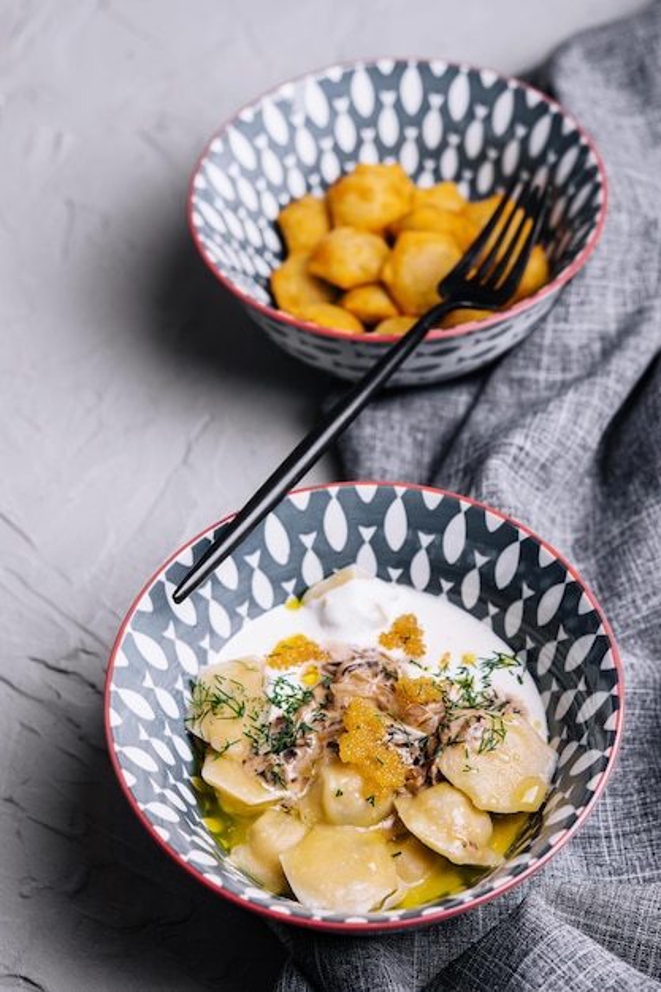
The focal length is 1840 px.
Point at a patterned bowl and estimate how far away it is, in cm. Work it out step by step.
Pixel: (397, 555)
Opposite edges: (106, 698), (606, 631)
Apparent size = √((606 - 106)² + (698 - 631)²) = 504 px
Real size ≈ 15.6 cm
Depth = focal length · real size / apparent size = 1840 · 15.6 / 504 = 57.0 cm
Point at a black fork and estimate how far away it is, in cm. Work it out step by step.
Pixel: (455, 292)
Opposite edges: (173, 596), (547, 190)
Apparent size = √((547 - 173)² + (596 - 190)²) = 552 px
Real size ≈ 19.4 cm
Depth = focal length · real size / apparent size = 1840 · 19.4 / 552 = 64.7 cm
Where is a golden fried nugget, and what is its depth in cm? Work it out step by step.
Pixel: (438, 224)
Opposite edges: (400, 217), (479, 230)
Apparent size = √((479 - 400)² + (230 - 217)²) = 80 px
Real size ≈ 2.9 cm
Depth = focal length · real size / apparent size = 1840 · 2.9 / 80 = 66.7 cm
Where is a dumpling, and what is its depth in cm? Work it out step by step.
Pixel: (501, 767)
Opposite edges: (439, 767), (554, 767)
Apparent size = 554 - 439 = 115 px
Real size ≈ 3.3 cm
Depth = focal length · real size / apparent size = 1840 · 3.3 / 115 = 52.8 cm
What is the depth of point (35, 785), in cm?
59.3
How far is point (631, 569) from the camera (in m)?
0.62
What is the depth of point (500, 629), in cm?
58.3
